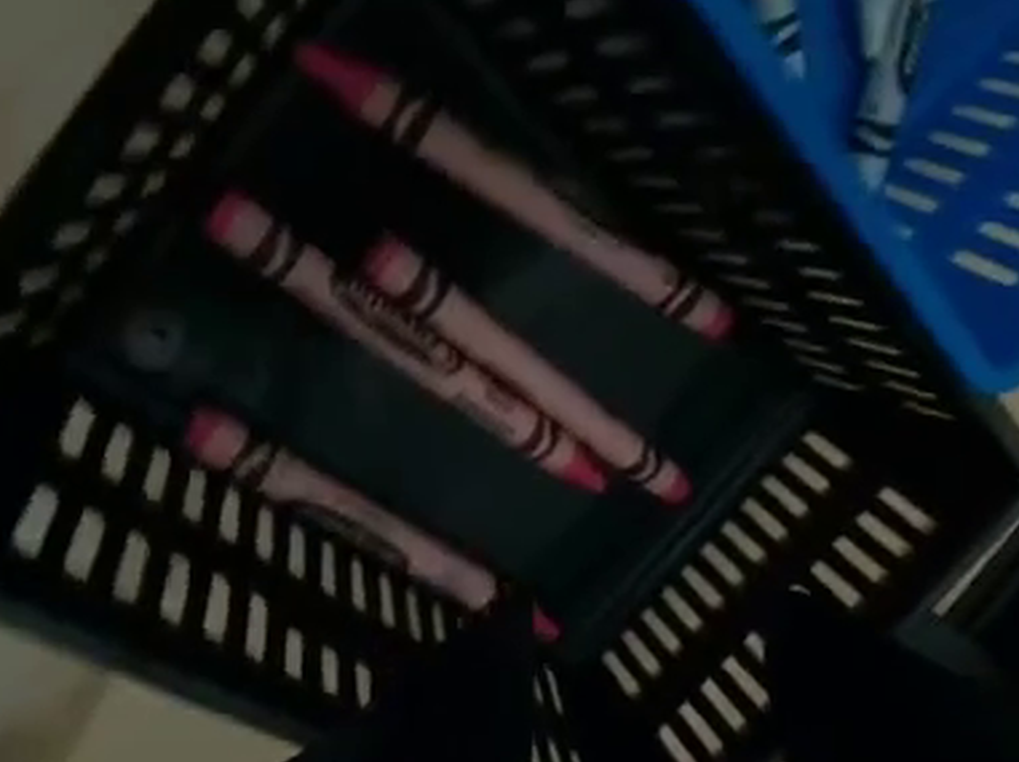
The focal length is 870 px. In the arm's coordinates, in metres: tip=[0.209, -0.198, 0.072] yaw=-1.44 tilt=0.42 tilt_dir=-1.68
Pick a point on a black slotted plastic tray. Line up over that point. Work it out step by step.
Black slotted plastic tray: pixel (520, 469)
Spot straight below the gripper: (488, 427)
Offset right in the image ≈ 0.007 m
Offset up in the image ≈ -0.012 m
Image right, in the arm's axes = (cos(yaw), sin(yaw)) = (cos(-1.44), sin(-1.44)) = (0.130, -0.991)
Image up, in the arm's axes = (-sin(yaw), cos(yaw)) = (0.991, 0.130)
Move = offset right × image right + offset up × image up = 0.007 × (0.130, -0.991) + (-0.012) × (0.991, 0.130) = (-0.011, -0.008) m
Goal = tip + move = (0.209, -0.198) + (-0.011, -0.008) = (0.198, -0.206) m
Distance to move = √((-0.011)² + (-0.008)²) = 0.014 m
Lined up before moving (within 0.02 m)? 0.014 < 0.02, so yes
